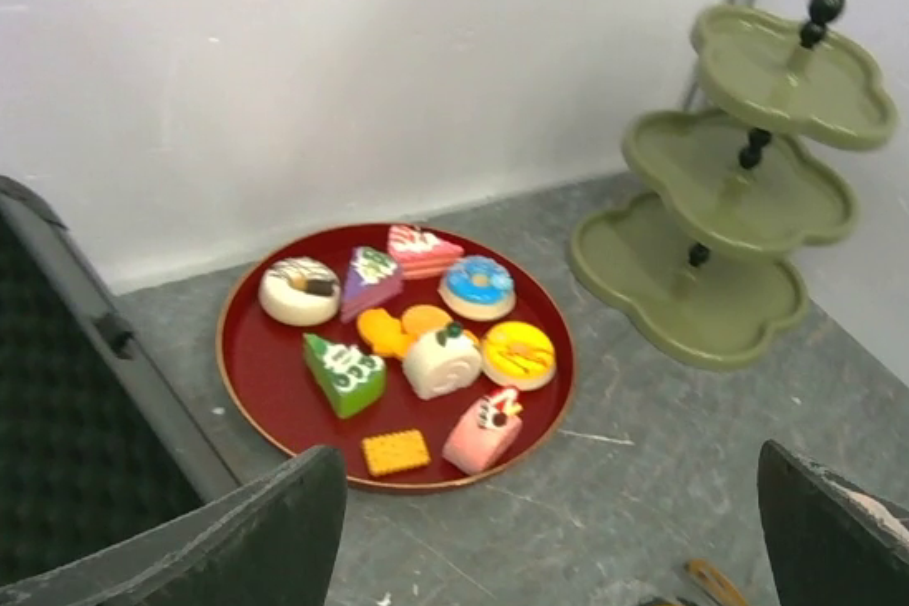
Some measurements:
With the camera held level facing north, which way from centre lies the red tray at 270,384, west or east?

west

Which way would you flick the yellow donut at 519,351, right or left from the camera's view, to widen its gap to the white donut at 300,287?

right

